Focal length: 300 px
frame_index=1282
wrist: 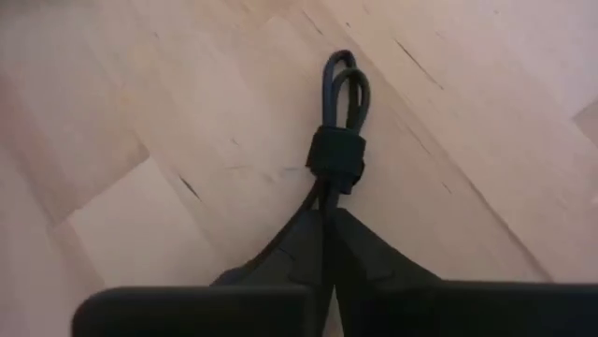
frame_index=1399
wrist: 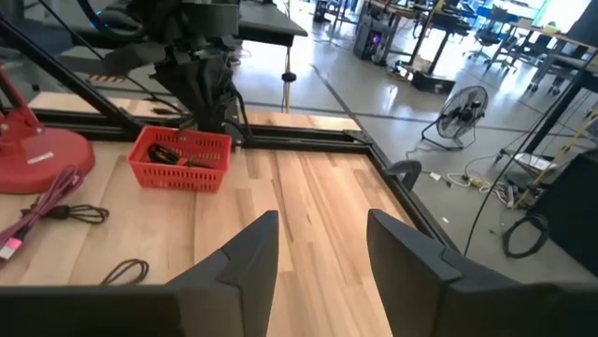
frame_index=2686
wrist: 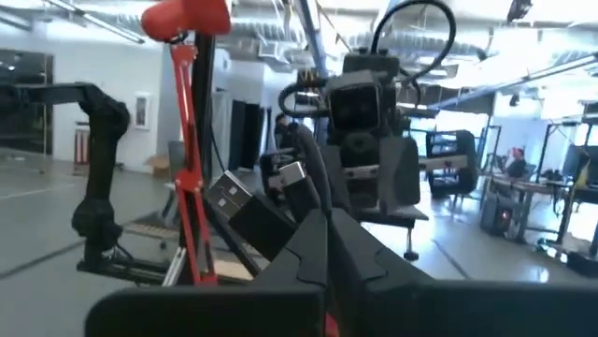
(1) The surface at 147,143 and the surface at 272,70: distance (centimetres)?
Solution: roughly 253.7 cm
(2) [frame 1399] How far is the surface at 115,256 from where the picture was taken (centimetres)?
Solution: I'd estimate 38.2 cm.
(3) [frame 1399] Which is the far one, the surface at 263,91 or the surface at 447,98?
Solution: The surface at 447,98, it's more distant.
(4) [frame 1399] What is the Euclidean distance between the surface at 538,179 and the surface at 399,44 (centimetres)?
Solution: That's roughly 342.1 cm.
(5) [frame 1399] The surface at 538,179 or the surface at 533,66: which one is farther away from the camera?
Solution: I'd go with the surface at 533,66.
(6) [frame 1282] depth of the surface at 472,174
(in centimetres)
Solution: Maybe 10.0 cm.
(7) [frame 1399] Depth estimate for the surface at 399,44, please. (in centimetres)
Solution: About 494.1 cm from the camera.
